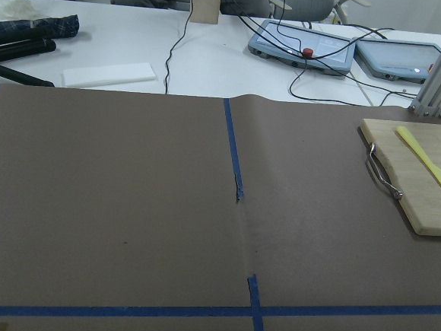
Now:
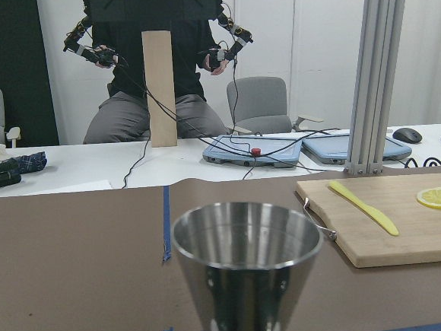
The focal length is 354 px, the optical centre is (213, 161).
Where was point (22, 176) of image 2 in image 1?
[56, 42]
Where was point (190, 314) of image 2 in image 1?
[269, 263]
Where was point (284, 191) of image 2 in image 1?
[347, 125]
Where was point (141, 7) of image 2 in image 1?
out of view
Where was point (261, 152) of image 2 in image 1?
[313, 54]
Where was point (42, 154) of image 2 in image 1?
[76, 18]
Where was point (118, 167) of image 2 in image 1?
[156, 46]
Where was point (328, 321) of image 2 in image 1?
[390, 288]
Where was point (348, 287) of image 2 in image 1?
[408, 254]
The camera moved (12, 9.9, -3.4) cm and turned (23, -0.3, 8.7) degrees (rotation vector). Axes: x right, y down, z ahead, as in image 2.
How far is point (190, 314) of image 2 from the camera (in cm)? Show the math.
Match in image 1: (269, 263)
Lens distortion: small
Without the rotation = (269, 263) rotated by (-23, 0.3, -8.7) degrees = (315, 434)
Shift in x = 315 - 190 = 125 px
Pixels from centre = 315 - 213 = 102 px
Depth = (focal length · move right - pixels from centre · move ahead) / shift = (354 · 12 - 102 · (-3.4)) / 125 = (4248 - (-346.8)) / 125 = 4594.8 / 125 = 36.8 cm
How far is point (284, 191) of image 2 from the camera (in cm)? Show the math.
Match in image 1: (347, 125)
Lens distortion: small
Without the rotation = (347, 125) rotated by (-23, 0.3, -8.7) degrees = (357, 249)
Shift in x = 357 - 284 = 73 px
Pixels from centre = 357 - 213 = 144 px
Depth = (focal length · move right - pixels from centre · move ahead) / shift = (354 · 12 - 144 · (-3.4)) / 73 = (4248 - (-489.6)) / 73 = 4737.6 / 73 = 64.9 cm
